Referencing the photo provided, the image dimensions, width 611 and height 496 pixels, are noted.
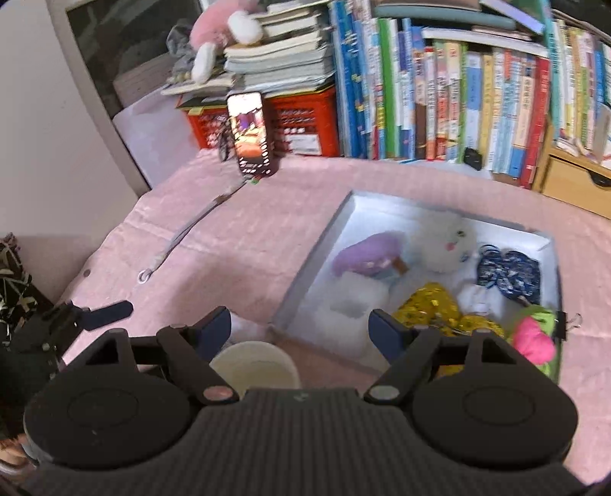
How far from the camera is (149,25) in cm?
44.7

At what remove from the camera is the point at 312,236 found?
388 millimetres

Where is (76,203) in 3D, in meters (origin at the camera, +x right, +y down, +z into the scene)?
(-0.444, -0.078, 0.427)

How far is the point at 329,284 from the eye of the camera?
0.329 metres

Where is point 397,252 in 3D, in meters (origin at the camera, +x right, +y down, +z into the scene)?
(0.102, 0.010, 0.293)

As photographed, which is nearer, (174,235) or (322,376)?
(322,376)

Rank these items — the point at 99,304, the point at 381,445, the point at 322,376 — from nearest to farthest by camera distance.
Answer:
the point at 381,445 → the point at 322,376 → the point at 99,304

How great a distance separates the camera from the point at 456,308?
0.235 m

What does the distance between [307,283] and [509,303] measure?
0.766 feet

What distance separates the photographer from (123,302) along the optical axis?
0.774ft

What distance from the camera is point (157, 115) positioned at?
54.7cm

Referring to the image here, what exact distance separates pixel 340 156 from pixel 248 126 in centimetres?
18.2

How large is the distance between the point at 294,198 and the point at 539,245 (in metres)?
0.376

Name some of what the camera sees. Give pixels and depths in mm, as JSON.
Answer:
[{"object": "box", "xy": [317, 263], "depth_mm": 339}]

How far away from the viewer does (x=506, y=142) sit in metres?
0.374

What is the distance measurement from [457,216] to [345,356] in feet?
0.717

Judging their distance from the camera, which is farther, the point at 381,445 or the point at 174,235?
the point at 174,235

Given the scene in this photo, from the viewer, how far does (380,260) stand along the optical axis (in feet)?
0.911
